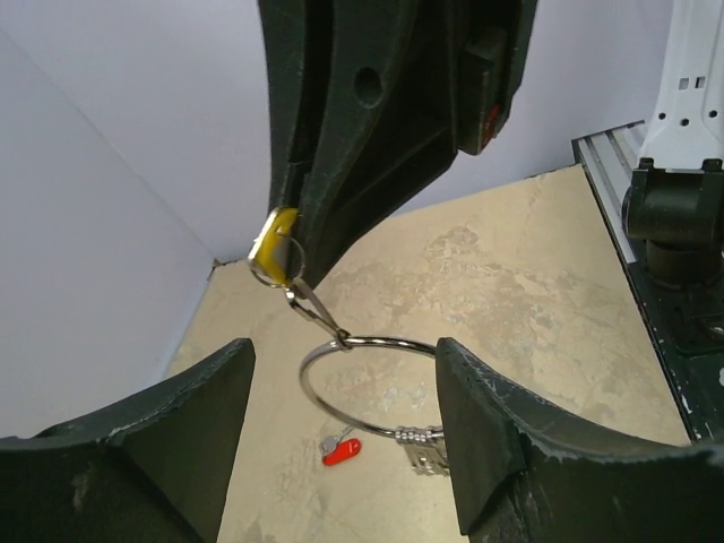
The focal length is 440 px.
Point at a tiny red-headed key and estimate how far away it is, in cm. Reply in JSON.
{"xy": [347, 449], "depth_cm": 49.7}
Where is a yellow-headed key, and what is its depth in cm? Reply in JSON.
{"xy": [267, 255], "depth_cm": 13.6}
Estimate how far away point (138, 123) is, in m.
0.749
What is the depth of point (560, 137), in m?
0.677
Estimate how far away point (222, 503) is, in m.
0.116
